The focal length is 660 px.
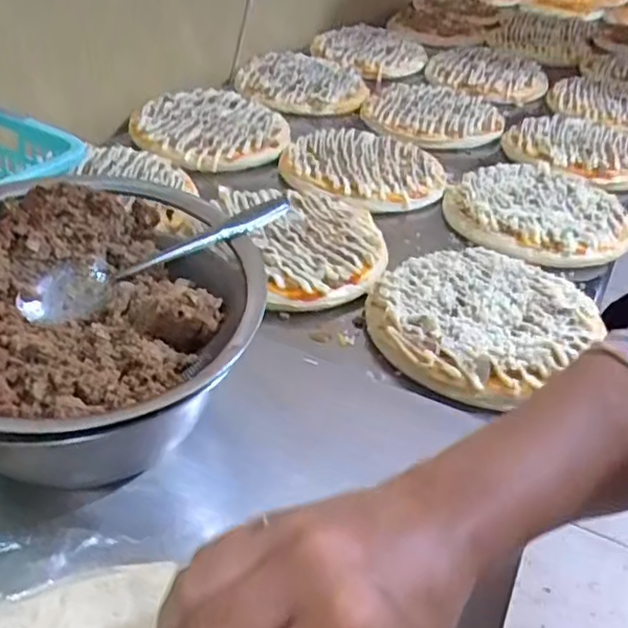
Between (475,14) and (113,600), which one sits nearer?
(113,600)

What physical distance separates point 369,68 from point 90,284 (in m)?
0.80

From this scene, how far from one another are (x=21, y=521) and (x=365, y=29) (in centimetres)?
103.1

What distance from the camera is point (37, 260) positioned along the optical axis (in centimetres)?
39.9

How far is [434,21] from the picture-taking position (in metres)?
1.35

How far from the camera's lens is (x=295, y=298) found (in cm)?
56.3

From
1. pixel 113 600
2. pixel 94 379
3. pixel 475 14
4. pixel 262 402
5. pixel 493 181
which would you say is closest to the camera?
pixel 113 600

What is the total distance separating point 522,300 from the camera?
0.57m

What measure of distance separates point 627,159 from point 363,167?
0.34 meters

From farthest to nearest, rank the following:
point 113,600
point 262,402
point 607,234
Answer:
point 607,234 > point 262,402 > point 113,600

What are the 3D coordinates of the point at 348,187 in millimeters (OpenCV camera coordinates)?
(38, -140, 728)

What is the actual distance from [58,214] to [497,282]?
37.5 cm

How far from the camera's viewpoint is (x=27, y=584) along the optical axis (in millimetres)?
287

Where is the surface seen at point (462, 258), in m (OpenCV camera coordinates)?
(0.139, -0.053, 0.615)

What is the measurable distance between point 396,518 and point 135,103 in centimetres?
75.9

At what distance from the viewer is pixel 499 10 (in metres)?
1.46

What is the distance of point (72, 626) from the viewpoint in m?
0.27

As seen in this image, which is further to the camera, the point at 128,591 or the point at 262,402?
the point at 262,402

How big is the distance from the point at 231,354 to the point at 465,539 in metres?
0.15

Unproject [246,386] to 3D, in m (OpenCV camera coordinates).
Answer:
(-0.049, 0.053, 0.475)

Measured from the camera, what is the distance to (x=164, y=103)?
2.786ft

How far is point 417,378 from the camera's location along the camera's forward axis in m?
0.51
